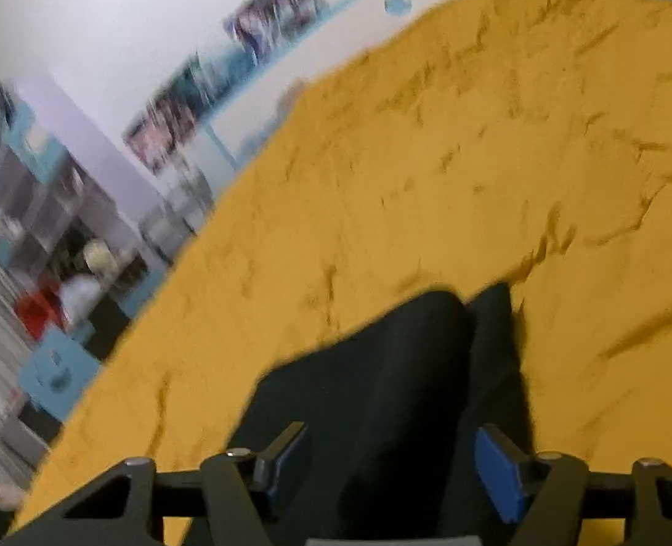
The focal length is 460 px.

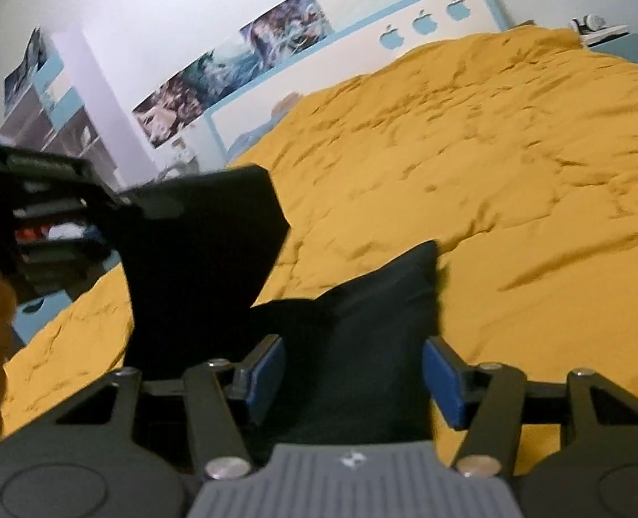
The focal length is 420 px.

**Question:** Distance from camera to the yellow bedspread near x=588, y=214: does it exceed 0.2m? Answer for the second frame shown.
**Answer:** yes

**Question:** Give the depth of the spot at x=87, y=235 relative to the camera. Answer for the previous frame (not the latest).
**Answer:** ~2.67m

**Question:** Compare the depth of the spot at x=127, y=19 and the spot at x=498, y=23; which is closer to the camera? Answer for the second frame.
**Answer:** the spot at x=498, y=23

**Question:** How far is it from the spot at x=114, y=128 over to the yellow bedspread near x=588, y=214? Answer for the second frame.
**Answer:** ~2.57m

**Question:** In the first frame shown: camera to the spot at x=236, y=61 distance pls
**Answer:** ~2.00m

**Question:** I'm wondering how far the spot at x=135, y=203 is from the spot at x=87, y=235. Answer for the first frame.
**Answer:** ~0.63m

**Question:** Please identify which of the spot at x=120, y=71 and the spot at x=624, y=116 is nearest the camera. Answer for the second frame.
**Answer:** the spot at x=624, y=116

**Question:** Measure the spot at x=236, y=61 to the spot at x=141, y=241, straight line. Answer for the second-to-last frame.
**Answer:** ~0.96m

